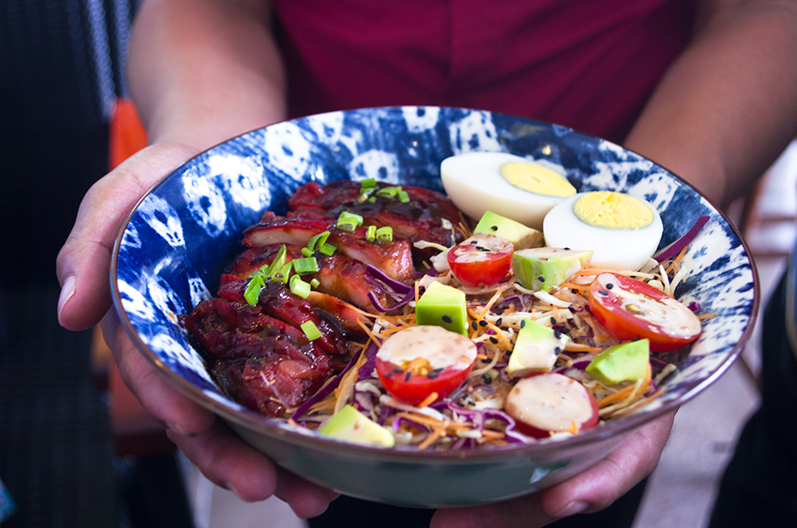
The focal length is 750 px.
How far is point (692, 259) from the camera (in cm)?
26.5
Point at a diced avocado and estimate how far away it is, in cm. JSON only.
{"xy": [547, 266], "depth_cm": 25.5}
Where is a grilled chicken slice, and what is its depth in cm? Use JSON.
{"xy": [338, 239], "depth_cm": 28.8}
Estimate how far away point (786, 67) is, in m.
0.340
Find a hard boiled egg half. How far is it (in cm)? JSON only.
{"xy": [504, 186], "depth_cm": 30.7}
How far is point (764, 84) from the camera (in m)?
0.334
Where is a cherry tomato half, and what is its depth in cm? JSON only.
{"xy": [641, 312], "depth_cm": 23.9}
